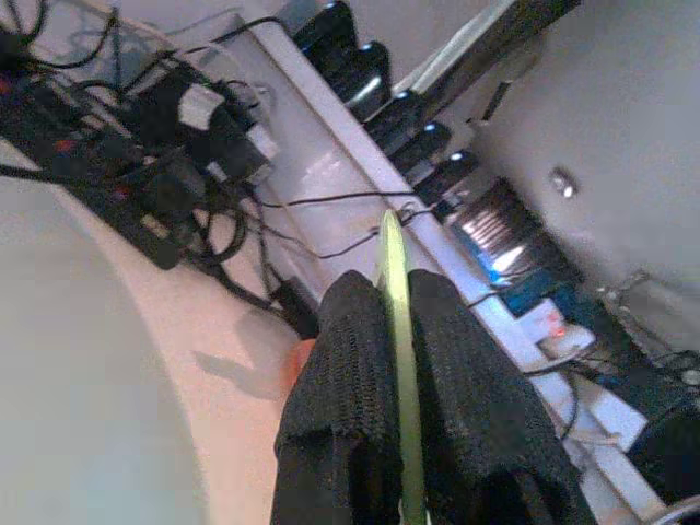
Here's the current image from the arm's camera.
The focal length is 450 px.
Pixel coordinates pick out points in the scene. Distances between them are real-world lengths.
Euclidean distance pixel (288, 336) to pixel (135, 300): 224 millimetres
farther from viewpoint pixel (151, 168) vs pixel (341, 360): pixel (151, 168)
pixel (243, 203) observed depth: 613 millimetres
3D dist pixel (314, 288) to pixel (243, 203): 152 millimetres
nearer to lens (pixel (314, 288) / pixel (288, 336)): pixel (288, 336)
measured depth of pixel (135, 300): 327 millimetres
